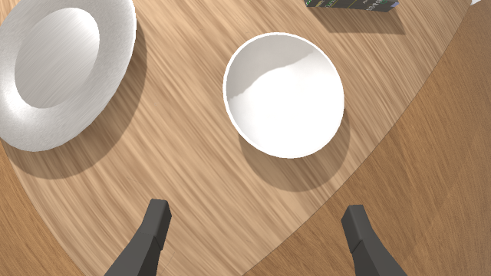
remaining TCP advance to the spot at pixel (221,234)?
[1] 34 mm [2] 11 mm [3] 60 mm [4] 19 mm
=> 3
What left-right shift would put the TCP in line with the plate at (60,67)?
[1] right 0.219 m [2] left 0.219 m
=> 2
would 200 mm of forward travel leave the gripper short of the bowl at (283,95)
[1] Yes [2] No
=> 2
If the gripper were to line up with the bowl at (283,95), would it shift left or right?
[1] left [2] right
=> 2
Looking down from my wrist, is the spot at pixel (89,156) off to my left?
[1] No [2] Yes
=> 2
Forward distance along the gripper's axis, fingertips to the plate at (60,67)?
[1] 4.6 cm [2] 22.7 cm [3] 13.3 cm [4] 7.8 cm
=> 3
